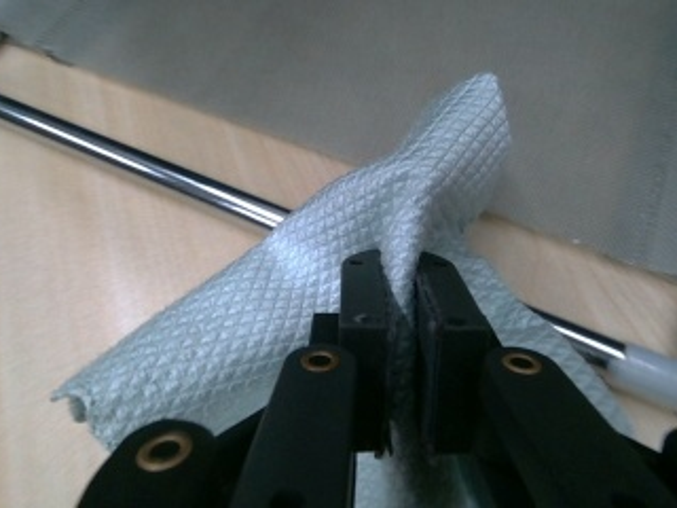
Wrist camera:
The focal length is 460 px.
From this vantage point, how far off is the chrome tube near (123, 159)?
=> 14.8cm.
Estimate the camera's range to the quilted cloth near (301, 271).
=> 9.5cm.
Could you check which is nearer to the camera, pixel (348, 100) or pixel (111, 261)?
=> Pixel (111, 261).
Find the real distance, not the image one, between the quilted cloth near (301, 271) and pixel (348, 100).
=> 8.4cm.
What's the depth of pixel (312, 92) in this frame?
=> 16.0cm.
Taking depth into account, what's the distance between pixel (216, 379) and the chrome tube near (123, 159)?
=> 9.5cm.
